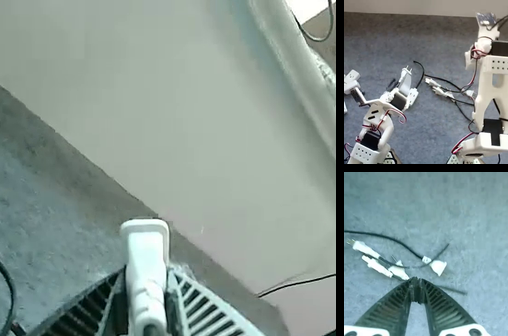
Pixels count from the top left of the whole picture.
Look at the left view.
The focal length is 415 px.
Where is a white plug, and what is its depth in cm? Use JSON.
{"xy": [145, 243], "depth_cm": 13.4}
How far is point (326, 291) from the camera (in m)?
0.766
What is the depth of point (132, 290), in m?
0.119
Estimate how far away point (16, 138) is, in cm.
39.7
